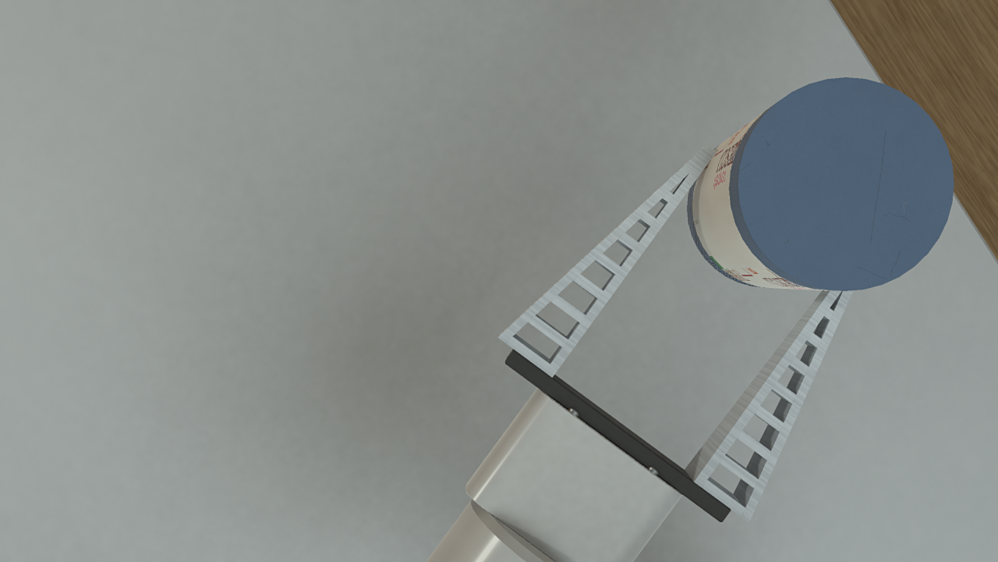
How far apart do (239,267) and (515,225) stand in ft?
0.522

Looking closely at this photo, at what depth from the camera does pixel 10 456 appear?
622 millimetres

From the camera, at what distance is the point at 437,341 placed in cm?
61.3

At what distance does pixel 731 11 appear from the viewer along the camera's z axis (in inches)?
24.33

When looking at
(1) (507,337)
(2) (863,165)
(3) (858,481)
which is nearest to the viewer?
(2) (863,165)

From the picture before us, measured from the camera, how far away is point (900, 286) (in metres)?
0.601

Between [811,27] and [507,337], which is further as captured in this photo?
[811,27]

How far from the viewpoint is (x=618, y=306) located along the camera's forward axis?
609 millimetres

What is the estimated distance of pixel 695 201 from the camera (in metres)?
0.394

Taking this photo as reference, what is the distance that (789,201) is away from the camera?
1.014ft

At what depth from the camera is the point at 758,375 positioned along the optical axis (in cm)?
39.3

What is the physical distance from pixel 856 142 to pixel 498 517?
0.172 m

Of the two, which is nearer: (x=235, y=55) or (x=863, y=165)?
(x=863, y=165)

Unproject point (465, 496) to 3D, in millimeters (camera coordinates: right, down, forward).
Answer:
(-18, 119, 606)

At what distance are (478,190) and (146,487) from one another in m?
0.251

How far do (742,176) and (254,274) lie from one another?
0.376 metres

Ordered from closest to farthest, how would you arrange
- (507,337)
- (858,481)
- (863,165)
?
(863,165)
(507,337)
(858,481)

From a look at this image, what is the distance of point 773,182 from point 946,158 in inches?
1.93

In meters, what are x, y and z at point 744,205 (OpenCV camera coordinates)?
(0.070, -0.021, 0.310)

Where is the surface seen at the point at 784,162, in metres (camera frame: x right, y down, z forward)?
(0.081, -0.033, 0.309)

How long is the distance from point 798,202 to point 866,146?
0.98 inches

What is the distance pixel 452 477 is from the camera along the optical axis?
607 millimetres
